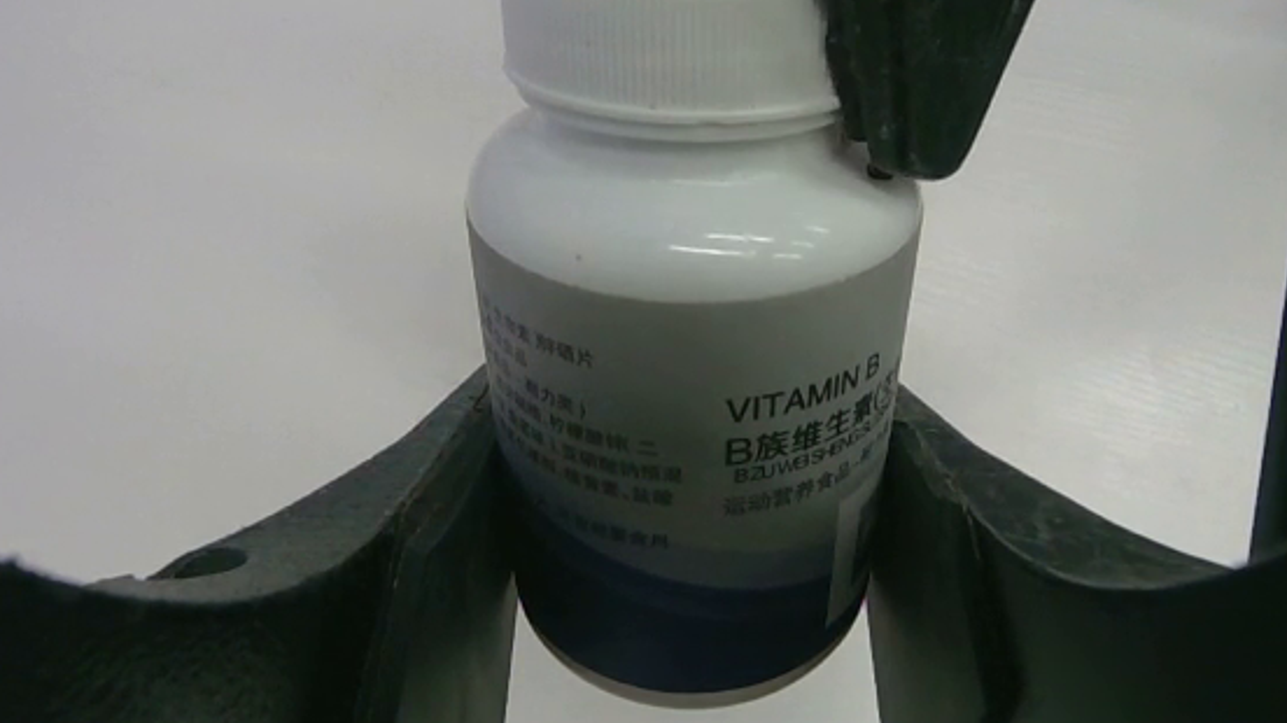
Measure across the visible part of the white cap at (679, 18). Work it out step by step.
Actual size ≈ 3.0 cm
Opposite edges: (502, 18), (821, 18)
Size in pixels = 821 - 502 = 319 px
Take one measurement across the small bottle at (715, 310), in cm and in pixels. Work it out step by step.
Actual size ≈ 4.5 cm
Opposite edges: (481, 310), (905, 310)
Size in pixels = 905 - 481 = 424 px
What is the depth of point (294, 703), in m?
0.06
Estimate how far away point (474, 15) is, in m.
0.47
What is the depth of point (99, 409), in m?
0.42
